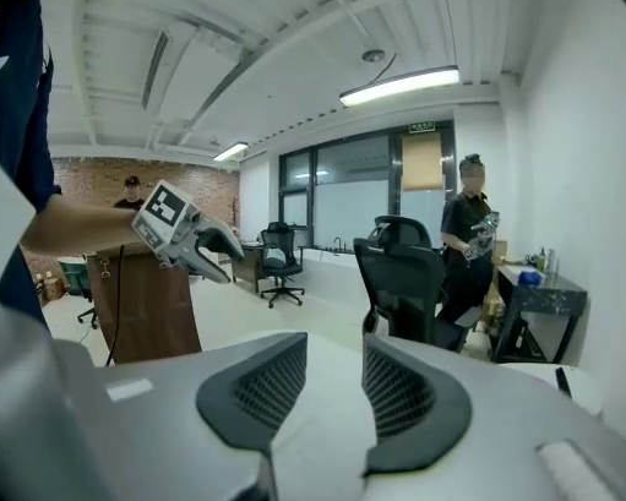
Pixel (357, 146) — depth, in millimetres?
approximately 2841 mm
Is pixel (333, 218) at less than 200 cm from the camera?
no
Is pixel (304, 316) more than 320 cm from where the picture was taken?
no
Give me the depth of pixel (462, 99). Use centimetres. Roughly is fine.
approximately 138 cm
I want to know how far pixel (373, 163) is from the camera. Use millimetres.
approximately 2709 mm
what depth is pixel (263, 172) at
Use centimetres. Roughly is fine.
approximately 399 cm
